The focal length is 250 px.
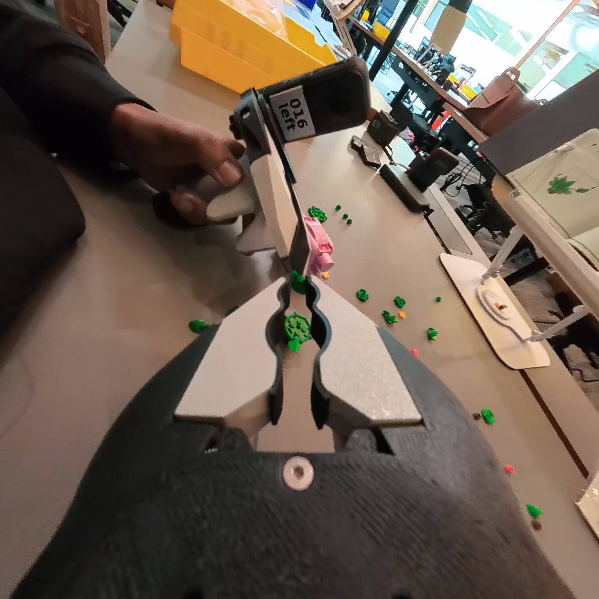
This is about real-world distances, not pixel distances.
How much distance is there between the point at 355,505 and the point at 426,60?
344.4 cm

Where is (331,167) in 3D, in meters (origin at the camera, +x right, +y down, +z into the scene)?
(0.060, -0.248, 0.473)

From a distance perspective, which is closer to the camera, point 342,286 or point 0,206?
point 0,206

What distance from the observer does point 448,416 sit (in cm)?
6.4

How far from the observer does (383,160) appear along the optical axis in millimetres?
632

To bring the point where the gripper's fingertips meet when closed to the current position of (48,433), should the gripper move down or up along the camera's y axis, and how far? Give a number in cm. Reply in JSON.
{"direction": "down", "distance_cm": 8.5}

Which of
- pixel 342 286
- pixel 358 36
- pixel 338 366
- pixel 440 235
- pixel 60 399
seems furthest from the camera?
pixel 358 36

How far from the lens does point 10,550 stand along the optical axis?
0.110 meters

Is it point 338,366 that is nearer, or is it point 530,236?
point 338,366

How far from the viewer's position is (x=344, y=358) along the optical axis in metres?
0.081

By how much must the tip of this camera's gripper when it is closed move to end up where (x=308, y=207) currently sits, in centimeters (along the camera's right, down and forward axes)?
(1.3, -11.8, 21.1)

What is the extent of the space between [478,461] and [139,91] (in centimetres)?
48.6

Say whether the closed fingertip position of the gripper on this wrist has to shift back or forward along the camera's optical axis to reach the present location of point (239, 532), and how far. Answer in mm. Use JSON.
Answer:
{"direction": "back", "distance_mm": 110}

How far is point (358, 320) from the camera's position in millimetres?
99

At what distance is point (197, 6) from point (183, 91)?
0.364ft

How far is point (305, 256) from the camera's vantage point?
16.4cm

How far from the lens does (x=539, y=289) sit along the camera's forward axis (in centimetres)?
291.1

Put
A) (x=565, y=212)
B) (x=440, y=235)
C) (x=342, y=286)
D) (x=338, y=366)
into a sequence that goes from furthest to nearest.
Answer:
(x=440, y=235) → (x=565, y=212) → (x=342, y=286) → (x=338, y=366)

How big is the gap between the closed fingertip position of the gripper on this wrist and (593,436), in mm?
536

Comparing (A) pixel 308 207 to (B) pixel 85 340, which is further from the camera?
(A) pixel 308 207

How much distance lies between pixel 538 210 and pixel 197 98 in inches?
20.58

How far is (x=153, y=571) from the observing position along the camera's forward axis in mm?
38

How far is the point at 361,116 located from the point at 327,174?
0.249 m

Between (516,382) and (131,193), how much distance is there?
1.758 ft

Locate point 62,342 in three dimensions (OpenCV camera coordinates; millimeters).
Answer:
(-148, 27, 157)

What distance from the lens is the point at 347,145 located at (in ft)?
1.890

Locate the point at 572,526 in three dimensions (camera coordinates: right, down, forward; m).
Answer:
(0.285, 0.236, 0.262)
